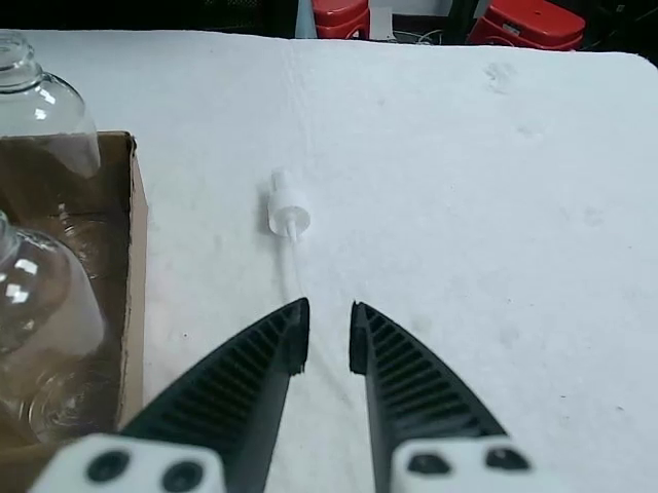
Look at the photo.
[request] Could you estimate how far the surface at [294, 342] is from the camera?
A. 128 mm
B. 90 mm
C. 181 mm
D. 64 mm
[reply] A
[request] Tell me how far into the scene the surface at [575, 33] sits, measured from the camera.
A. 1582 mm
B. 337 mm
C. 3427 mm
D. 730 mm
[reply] A
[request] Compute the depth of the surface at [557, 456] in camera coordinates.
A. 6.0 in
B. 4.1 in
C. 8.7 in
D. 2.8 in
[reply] C
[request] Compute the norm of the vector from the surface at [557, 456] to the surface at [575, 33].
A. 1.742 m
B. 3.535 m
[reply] A
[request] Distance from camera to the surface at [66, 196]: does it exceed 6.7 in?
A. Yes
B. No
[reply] A
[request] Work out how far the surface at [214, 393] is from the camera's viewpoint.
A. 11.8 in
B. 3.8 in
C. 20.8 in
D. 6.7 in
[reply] B
